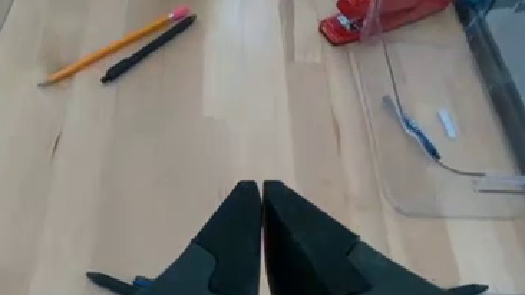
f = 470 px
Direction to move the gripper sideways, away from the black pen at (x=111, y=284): right.
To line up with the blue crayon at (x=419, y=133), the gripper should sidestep right.
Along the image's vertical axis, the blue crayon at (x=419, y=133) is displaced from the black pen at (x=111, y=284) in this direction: up.
